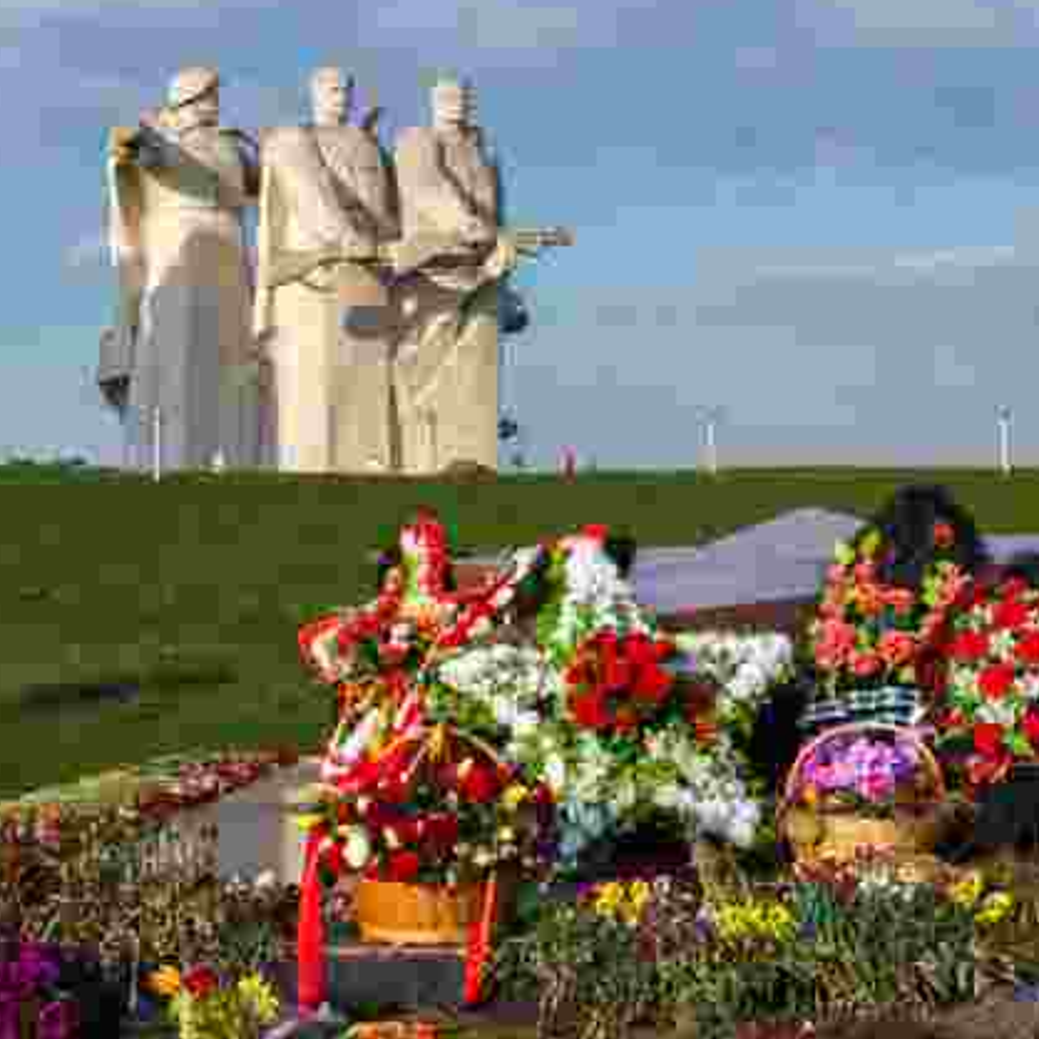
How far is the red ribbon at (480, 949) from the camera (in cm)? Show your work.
Endpoints: (487, 878), (468, 1007)
True size ≈ 33.5 cm
Apparent size = √((487 - 468)² + (1007 - 878)²) = 130 px
Focal length ≈ 2590 px
Depth = focal length × true size / apparent size = 2590 × 33.5 / 130 = 667.4 cm
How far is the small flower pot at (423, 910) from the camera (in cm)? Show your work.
Endpoints: (349, 914), (496, 913)
True size ≈ 38.9 cm
Apparent size = √((496 - 349)² + (914 - 913)²) = 147 px
Depth = focal length × true size / apparent size = 2590 × 38.9 / 147 = 685.4 cm
